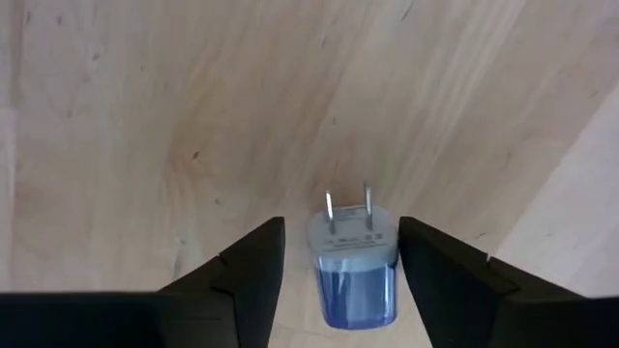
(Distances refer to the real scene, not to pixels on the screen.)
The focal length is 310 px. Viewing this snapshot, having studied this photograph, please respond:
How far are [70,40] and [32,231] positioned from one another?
0.07m

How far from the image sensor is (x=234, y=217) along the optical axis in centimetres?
12.4

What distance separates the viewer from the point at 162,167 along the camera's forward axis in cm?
11.3

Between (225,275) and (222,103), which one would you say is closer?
(225,275)

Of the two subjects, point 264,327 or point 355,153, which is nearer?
point 264,327

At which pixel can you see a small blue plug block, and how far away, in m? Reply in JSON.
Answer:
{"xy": [356, 266], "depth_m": 0.099}

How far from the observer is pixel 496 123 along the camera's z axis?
0.12 metres

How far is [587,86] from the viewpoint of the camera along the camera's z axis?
115 millimetres

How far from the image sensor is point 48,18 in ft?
0.30

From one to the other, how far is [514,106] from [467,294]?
0.270ft

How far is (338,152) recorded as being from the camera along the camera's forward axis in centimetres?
11.7

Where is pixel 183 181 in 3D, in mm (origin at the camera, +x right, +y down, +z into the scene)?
(-47, 1, 116)

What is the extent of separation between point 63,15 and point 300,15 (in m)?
0.07

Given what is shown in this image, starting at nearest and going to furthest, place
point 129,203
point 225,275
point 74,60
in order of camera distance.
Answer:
point 225,275
point 74,60
point 129,203

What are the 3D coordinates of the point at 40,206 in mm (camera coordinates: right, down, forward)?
(-100, 11, 115)

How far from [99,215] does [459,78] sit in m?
0.14

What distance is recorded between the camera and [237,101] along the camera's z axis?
106mm

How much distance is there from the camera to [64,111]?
103 mm
